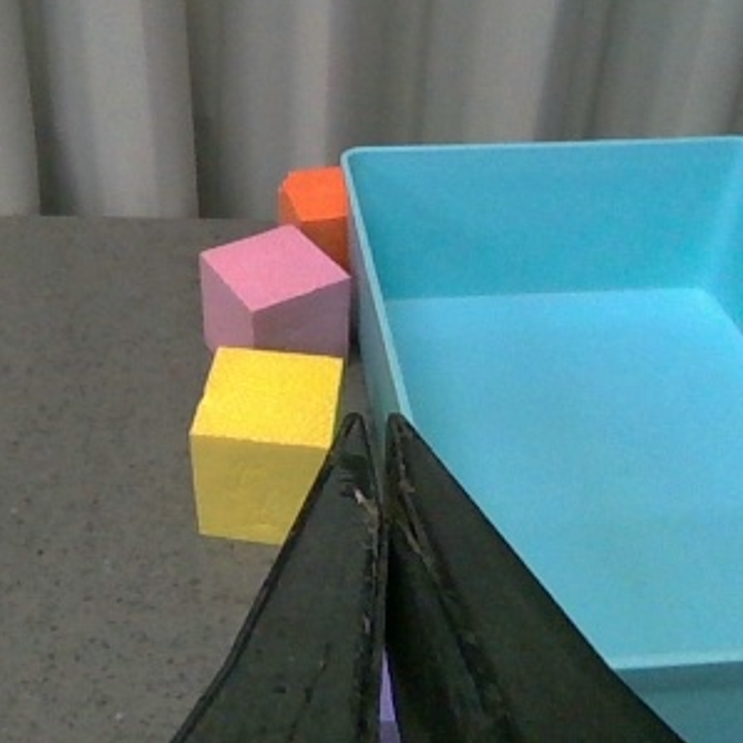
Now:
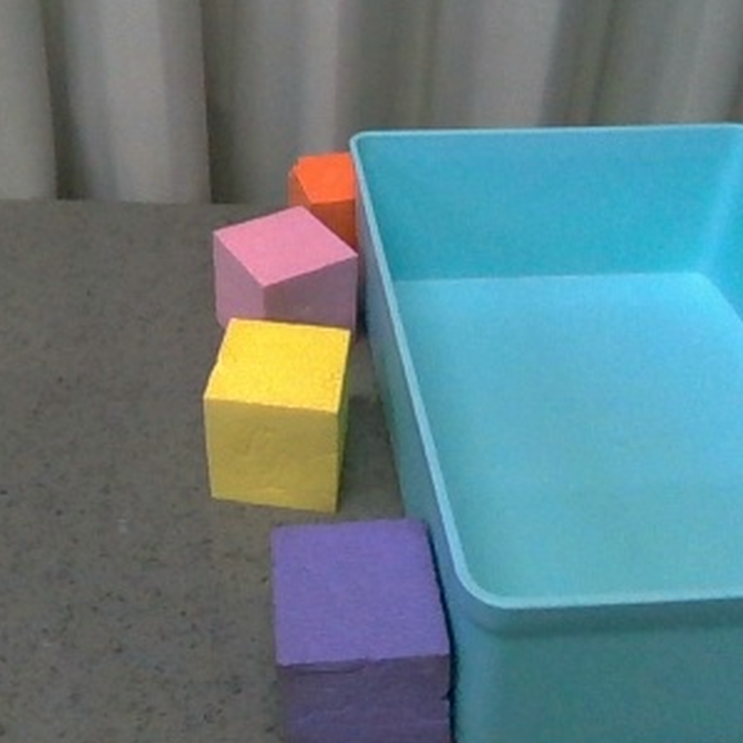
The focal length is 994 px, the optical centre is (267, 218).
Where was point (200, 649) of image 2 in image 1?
[187, 701]
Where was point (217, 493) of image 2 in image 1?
[205, 529]
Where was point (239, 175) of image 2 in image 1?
[229, 186]
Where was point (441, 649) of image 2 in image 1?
hidden
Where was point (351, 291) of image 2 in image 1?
[343, 314]
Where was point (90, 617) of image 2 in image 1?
[72, 666]
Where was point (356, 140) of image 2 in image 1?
[348, 155]
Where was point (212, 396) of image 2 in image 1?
[199, 431]
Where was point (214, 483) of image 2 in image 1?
[202, 519]
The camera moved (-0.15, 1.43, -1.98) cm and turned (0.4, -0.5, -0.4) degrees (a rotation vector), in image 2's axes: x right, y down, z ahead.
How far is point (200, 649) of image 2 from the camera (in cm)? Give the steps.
Match in image 1: (187, 701)
Lens distortion: small
Corrected for the turn = (187, 701) rotated by (-0.4, 0.5, 0.4) degrees = (192, 709)
Disparity in y = 709 - 649 = 60 px
Pixels from centre = 709 - 218 = 491 px
Depth = (focal length * move down - pixels from centre * move ahead) / disparity = (994 * 1.43 - 491 * (-1.98)) / 60 = (1421.42 - (-972.18)) / 60 = 2393.6 / 60 = 39.9 cm
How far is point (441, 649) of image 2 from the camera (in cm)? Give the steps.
Match in image 1: hidden, so can't triangulate
Depth by eye ~ 32.6 cm
